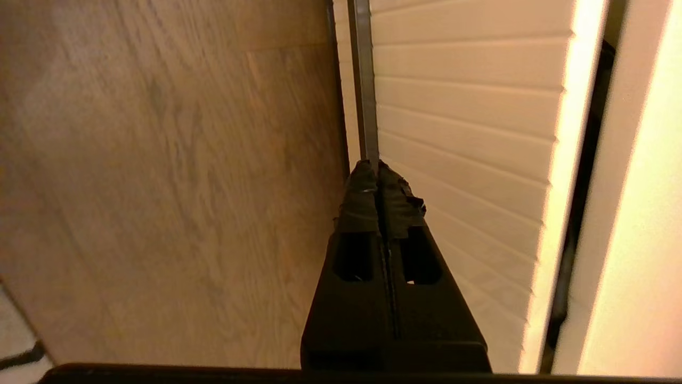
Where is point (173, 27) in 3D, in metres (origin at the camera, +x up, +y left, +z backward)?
(0.203, 0.207, -0.418)

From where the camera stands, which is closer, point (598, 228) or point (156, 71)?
point (598, 228)

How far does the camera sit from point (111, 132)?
420 millimetres

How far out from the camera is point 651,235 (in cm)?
22.7

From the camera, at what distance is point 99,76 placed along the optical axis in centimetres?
39.9

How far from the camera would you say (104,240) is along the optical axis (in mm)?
451

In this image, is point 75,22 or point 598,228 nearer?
point 598,228

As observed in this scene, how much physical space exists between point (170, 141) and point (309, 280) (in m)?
0.336

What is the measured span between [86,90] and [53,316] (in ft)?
0.979

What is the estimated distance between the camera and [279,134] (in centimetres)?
52.1

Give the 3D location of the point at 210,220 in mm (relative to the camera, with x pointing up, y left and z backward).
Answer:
(-40, 197, -509)

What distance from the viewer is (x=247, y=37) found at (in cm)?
45.8

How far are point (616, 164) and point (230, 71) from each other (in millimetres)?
434

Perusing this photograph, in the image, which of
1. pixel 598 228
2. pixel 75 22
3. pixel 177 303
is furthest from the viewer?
pixel 177 303

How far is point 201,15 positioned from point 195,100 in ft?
0.342

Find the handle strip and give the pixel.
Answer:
(365, 80)

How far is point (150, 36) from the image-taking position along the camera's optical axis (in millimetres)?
410

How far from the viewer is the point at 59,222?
0.422 meters
